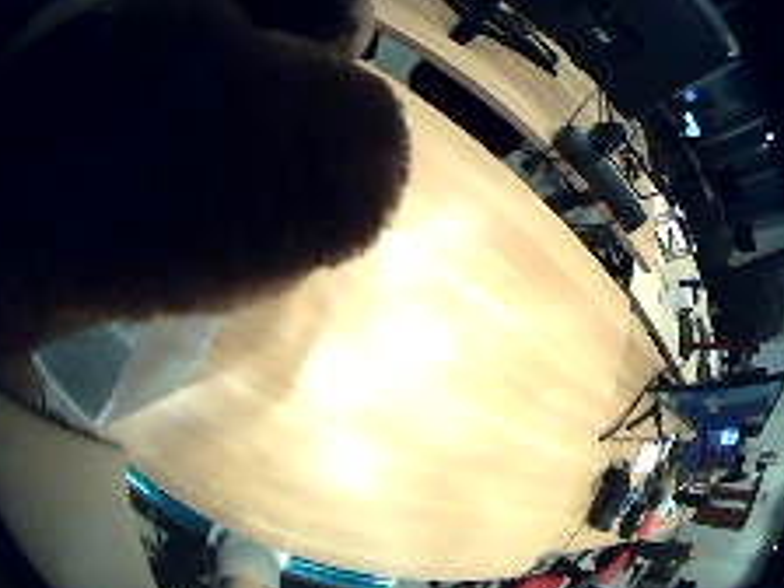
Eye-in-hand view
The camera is 0.341m above the table.
